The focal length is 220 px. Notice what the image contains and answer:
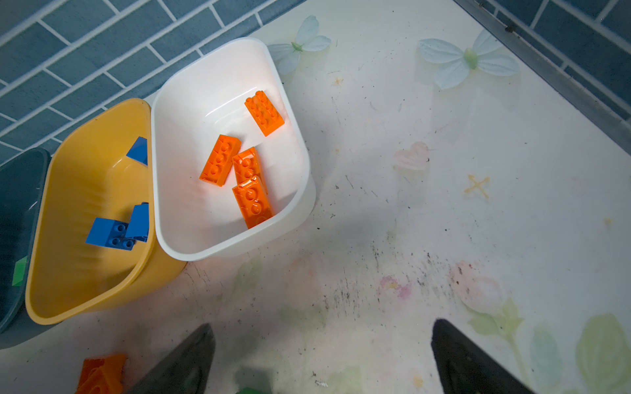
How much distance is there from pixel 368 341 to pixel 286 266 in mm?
105

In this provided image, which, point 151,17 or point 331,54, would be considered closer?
point 331,54

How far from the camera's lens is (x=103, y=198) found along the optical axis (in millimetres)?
339

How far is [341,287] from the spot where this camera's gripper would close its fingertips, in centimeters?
13.2

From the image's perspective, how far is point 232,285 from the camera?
25.1cm

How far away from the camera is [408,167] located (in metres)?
0.244

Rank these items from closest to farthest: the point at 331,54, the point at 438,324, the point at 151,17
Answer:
1. the point at 438,324
2. the point at 331,54
3. the point at 151,17

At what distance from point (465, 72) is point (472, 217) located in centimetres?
16.9

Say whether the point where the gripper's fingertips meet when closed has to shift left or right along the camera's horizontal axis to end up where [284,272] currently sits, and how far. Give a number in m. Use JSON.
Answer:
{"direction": "left", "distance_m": 0.037}

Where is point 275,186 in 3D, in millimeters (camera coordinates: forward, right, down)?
(274, -55, -20)

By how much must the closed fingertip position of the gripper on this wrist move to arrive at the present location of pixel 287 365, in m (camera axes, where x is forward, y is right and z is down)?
(0.117, -0.030, 0.092)

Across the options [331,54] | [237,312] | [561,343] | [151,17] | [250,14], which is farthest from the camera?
[250,14]

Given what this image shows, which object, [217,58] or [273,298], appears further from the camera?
[217,58]

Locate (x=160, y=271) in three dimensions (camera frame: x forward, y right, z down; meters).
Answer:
(0.234, -0.169, 0.065)

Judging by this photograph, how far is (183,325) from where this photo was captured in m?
0.250

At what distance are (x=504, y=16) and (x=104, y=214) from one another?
65.2 centimetres

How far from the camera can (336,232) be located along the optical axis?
24.0 cm

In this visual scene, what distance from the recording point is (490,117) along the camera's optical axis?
9.47 inches

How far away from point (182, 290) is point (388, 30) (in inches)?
16.58

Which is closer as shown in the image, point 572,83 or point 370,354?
point 370,354

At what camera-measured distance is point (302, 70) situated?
33.1 centimetres

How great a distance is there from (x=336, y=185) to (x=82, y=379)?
32.9 cm

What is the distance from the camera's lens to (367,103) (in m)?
0.284

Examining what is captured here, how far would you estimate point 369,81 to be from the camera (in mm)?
295

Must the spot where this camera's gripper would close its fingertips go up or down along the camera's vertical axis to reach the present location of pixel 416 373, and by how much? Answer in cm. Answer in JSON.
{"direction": "down", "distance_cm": 8.1}

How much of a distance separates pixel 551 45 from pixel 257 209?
418mm

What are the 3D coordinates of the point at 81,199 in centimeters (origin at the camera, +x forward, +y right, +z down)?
(31.3, -33.8, -0.8)
